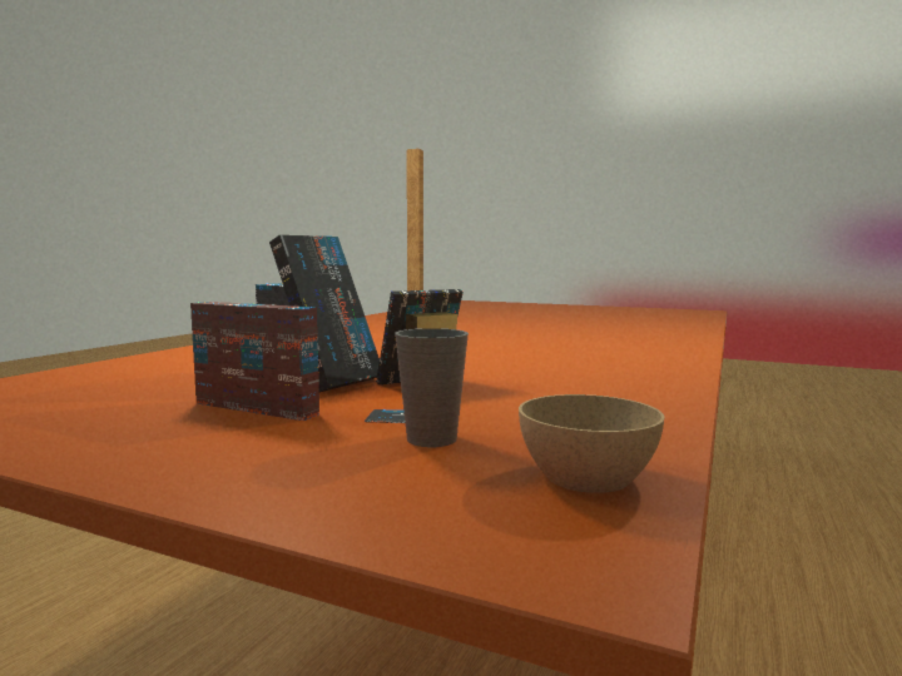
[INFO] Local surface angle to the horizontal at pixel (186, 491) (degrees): 0
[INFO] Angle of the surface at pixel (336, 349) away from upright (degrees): 24
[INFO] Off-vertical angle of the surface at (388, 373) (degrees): 22
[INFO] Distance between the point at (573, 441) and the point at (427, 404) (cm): 17.4
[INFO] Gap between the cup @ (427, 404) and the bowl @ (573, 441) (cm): 8.1
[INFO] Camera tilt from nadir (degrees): 82
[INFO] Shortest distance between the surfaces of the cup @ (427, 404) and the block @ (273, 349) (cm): 12.7
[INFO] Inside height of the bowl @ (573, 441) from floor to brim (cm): 5.6
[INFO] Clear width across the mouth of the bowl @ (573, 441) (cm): 11.6
